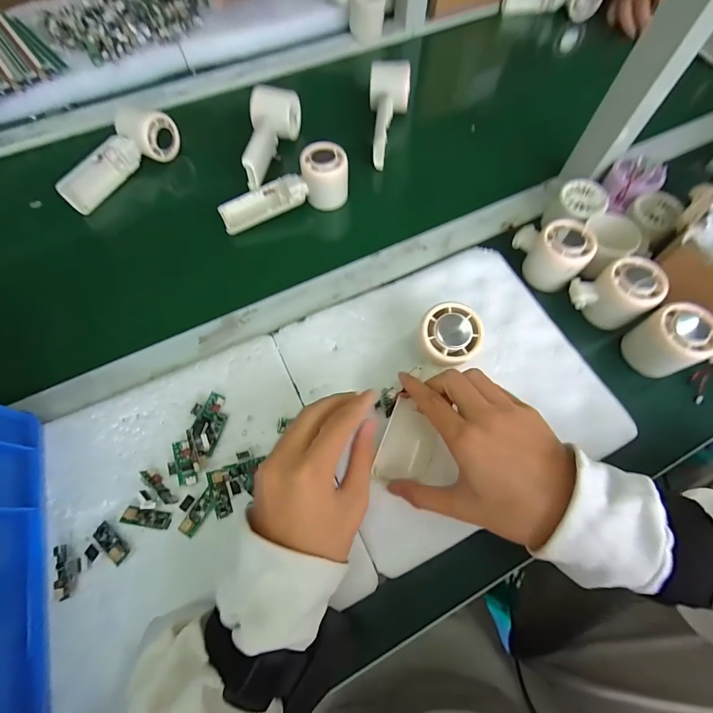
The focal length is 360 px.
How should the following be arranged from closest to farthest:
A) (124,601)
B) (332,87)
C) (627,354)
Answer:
(124,601) → (627,354) → (332,87)

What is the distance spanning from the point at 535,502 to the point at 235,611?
0.194 meters

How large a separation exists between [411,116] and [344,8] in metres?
0.212

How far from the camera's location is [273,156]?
488mm

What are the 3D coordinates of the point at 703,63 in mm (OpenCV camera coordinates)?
(555, -468, 572)

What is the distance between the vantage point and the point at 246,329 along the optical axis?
38.7 cm

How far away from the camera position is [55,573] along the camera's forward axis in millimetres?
279

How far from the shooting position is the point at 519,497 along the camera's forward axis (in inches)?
9.04

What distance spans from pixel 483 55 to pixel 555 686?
993mm

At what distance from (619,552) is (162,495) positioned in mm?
328

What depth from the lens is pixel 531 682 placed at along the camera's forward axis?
352mm

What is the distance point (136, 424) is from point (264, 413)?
4.61 inches

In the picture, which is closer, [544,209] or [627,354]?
[627,354]

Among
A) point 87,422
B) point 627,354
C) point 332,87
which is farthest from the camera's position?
point 332,87

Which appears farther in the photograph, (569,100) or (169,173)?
(569,100)

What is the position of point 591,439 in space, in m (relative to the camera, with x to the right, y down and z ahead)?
(0.215, 0.076, 0.327)

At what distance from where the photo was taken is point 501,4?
25.47 inches

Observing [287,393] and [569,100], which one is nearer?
[287,393]

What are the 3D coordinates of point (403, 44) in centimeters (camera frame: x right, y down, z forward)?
(8.7, -57.0, 65.4)

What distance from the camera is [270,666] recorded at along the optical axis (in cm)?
21.5

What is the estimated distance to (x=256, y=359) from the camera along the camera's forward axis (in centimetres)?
36.1

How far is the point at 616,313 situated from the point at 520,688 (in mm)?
384

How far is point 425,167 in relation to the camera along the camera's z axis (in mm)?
788
